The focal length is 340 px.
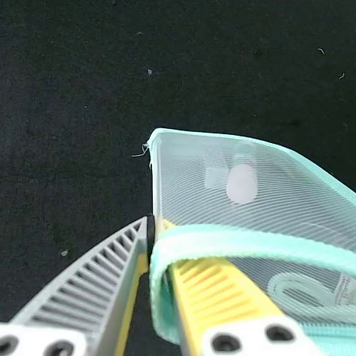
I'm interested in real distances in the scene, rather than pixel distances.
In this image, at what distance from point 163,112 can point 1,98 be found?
0.462 ft

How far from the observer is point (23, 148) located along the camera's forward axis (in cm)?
27.9

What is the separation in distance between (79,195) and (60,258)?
0.051 m

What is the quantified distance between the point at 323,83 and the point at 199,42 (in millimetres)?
125

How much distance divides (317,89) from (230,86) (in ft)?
0.274

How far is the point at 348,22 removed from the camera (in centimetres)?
35.3

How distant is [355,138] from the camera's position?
0.316 metres

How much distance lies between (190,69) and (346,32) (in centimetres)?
17.0

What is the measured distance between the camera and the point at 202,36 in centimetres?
32.9

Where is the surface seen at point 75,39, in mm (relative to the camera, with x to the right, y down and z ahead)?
(-96, -130, 314)

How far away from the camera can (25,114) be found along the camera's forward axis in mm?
288

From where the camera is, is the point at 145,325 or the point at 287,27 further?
the point at 287,27

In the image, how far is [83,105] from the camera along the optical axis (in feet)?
0.971

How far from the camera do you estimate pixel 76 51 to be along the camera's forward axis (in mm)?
310

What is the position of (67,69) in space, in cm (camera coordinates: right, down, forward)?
(-10.0, -9.9, 30.4)

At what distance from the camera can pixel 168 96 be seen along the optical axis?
30.7 cm

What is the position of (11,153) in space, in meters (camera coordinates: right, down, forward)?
(-0.138, -0.021, 0.277)

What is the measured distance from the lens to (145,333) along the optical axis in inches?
9.85

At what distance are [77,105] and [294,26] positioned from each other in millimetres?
229

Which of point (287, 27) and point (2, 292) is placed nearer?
point (2, 292)
